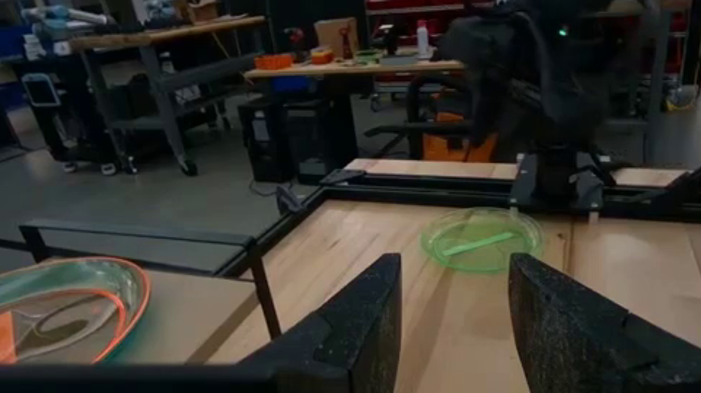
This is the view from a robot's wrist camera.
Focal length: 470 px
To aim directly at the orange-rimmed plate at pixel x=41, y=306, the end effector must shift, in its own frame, down.
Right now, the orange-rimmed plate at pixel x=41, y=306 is 30.5cm from the gripper tips.
